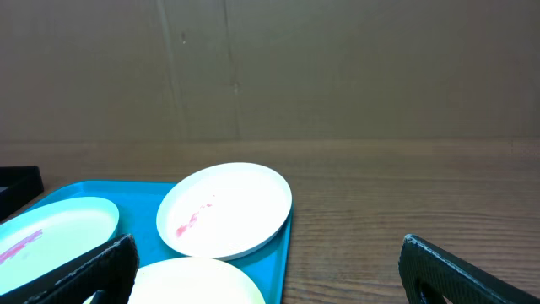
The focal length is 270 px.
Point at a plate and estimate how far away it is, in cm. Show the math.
Location: (224, 210)
Edge pixels: (158, 211), (289, 211)
Apparent size = 289 - 158 = 131 px
True size ≈ 18.0 cm
Distance from the camera = focal length × true size / apparent size = 270 × 18.0 / 131 = 37.1 cm
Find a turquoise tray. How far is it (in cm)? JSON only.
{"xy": [137, 197], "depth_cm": 46.1}
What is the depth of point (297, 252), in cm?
32.7
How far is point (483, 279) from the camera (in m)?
0.063
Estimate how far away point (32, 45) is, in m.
0.640
